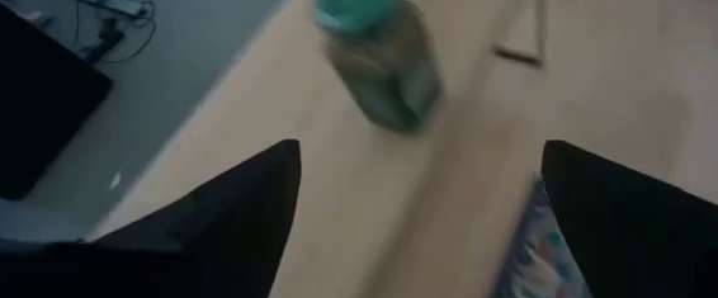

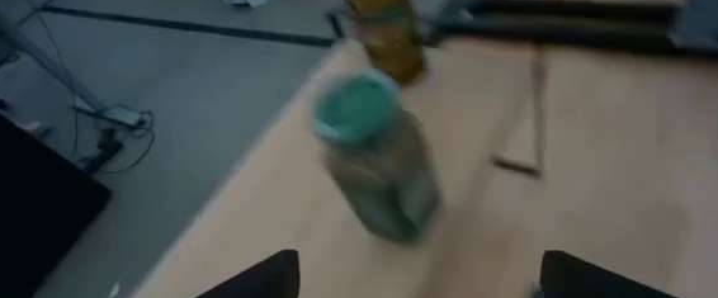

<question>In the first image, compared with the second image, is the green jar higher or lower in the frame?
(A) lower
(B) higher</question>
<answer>B</answer>
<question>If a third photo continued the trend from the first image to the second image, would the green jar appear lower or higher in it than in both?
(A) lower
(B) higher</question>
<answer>A</answer>
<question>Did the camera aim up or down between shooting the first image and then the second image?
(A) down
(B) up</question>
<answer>B</answer>
